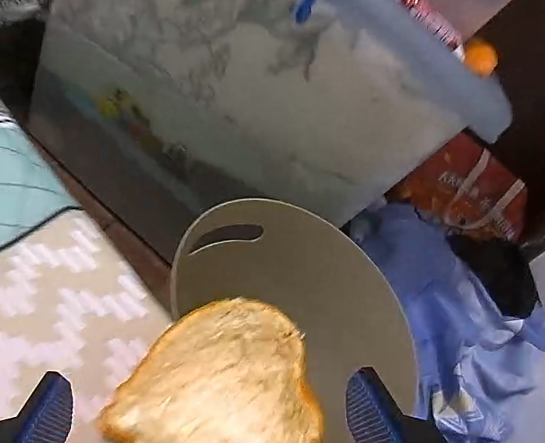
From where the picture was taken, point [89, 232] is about 0.228 m away.
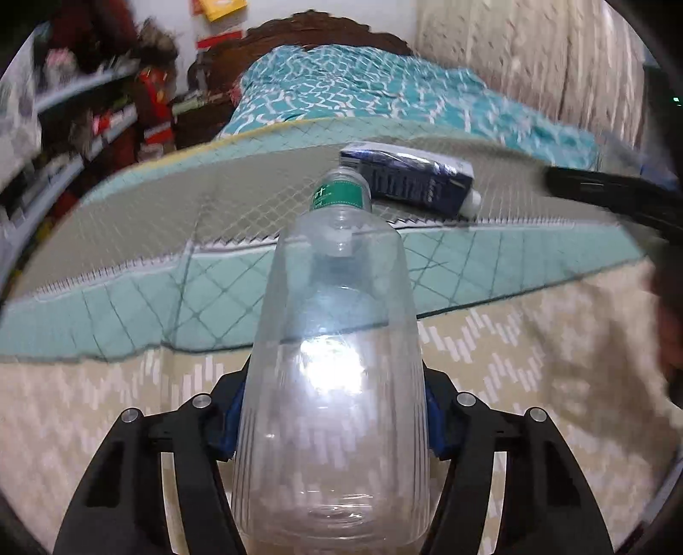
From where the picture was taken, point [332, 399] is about 0.074 m away.
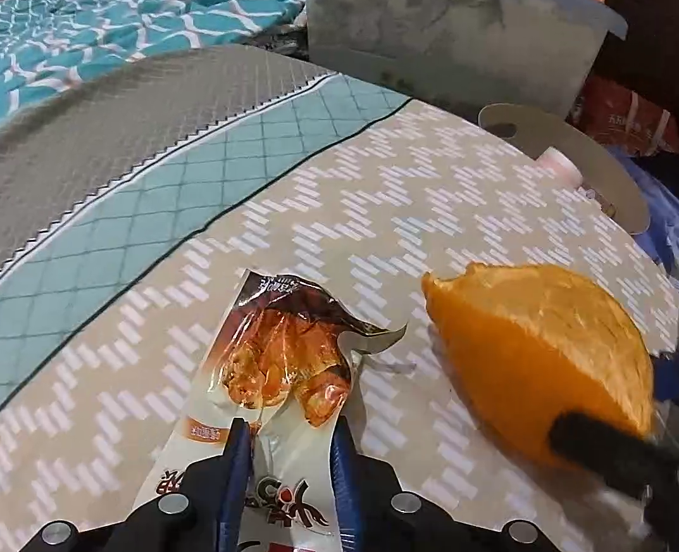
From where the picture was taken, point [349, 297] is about 0.176 m away.
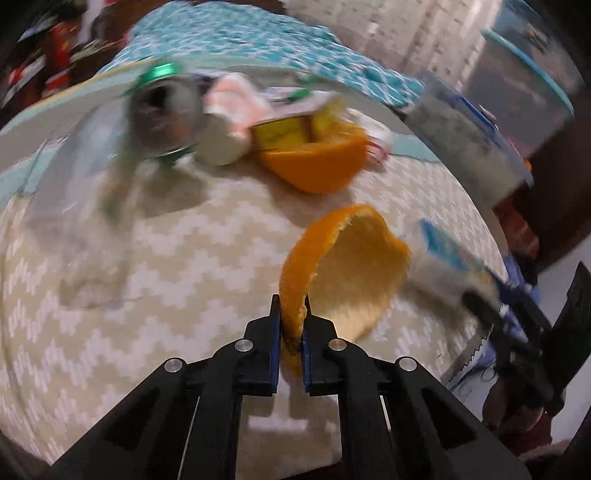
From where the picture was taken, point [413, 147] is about 0.378 m away.
